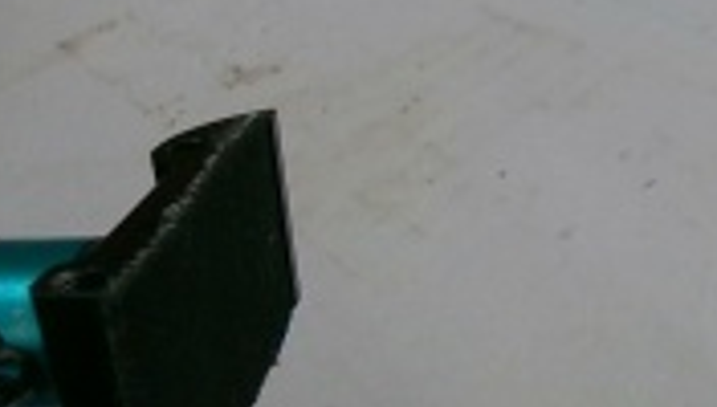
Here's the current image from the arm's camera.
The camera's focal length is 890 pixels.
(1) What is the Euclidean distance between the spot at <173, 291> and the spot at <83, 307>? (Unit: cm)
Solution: 1.2 cm
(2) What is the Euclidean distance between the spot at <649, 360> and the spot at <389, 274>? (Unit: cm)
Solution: 7.4 cm
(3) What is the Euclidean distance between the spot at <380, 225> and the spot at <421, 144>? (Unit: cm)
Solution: 3.7 cm
